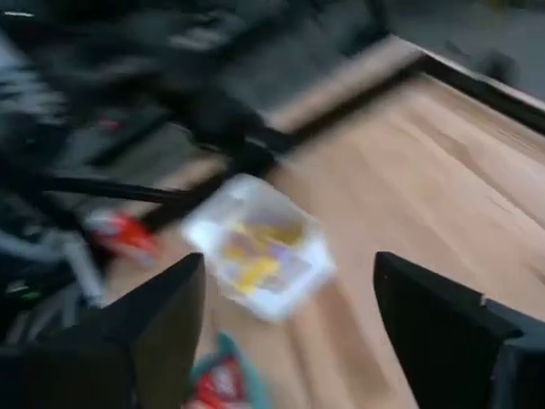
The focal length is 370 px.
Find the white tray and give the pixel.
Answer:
[259, 243]

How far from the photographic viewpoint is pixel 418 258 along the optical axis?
0.45m

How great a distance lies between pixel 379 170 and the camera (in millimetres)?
575

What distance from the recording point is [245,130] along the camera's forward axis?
67.1 centimetres

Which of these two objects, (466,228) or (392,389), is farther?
(466,228)

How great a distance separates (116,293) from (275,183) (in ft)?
1.17

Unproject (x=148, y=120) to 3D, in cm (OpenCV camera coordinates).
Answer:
(-36.8, -24.7, 107.4)

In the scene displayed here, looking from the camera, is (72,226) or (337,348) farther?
(72,226)

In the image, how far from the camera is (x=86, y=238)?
0.71 meters

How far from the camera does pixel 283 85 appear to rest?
111.61 inches

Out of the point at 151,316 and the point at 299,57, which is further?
the point at 299,57

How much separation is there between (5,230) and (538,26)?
286.7 cm

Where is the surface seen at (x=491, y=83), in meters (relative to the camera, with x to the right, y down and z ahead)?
(0.334, -0.185, 0.571)

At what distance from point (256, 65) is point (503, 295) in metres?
3.34

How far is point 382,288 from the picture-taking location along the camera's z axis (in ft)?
0.33

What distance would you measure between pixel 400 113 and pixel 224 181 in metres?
0.34

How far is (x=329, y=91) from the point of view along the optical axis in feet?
2.61

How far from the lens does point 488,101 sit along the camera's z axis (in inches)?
22.00
